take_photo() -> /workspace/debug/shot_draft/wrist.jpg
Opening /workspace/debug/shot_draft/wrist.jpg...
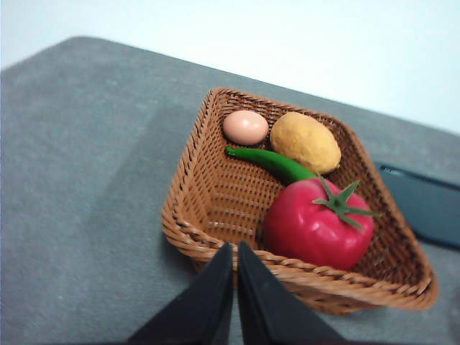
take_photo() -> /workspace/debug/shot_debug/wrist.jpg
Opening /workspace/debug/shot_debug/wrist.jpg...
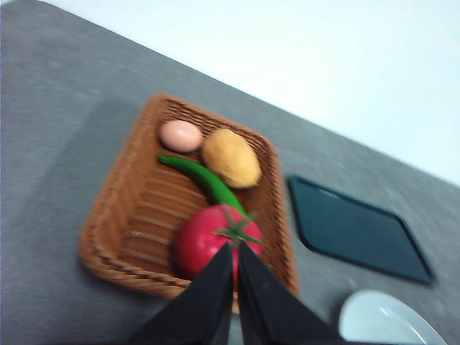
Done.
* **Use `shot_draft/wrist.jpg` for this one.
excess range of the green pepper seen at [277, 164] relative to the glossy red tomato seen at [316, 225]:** 14.0 centimeters.
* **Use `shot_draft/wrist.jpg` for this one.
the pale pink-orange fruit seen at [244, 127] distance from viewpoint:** 39.8 centimeters.
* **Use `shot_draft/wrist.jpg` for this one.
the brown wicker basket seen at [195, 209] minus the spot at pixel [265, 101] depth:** -16.9 centimeters.
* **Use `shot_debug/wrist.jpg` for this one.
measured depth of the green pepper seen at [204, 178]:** 40.6 centimeters.
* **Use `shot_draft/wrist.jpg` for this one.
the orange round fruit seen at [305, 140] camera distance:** 37.2 centimeters.
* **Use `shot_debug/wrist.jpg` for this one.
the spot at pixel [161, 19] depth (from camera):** 65.5 centimeters.
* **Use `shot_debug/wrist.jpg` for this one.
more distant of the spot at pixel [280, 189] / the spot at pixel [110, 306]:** The spot at pixel [280, 189].
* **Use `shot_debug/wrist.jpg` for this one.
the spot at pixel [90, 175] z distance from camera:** 36.9 centimeters.
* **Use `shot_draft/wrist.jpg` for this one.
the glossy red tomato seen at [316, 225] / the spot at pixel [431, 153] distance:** 52.2 centimeters.
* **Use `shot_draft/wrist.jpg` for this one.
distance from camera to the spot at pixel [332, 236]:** 22.2 centimeters.
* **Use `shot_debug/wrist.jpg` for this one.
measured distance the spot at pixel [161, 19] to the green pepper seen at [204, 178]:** 41.7 centimeters.
